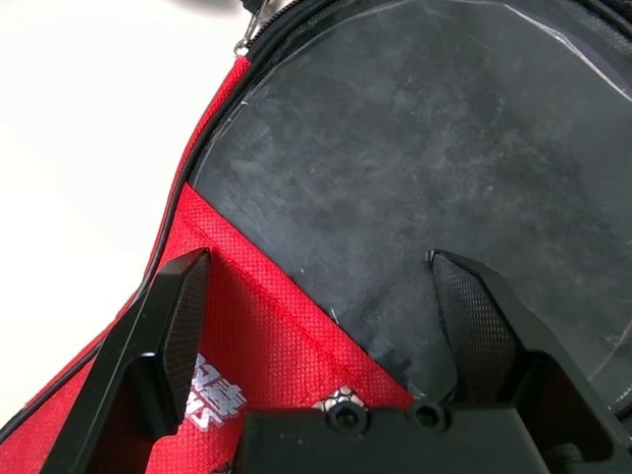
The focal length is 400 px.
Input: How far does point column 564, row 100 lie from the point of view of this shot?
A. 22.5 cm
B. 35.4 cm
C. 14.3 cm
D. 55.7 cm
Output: C. 14.3 cm
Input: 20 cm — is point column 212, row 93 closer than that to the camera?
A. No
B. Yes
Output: B. Yes
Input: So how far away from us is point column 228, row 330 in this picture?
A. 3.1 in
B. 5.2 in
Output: B. 5.2 in
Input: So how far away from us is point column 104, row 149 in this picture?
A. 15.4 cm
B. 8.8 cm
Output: A. 15.4 cm
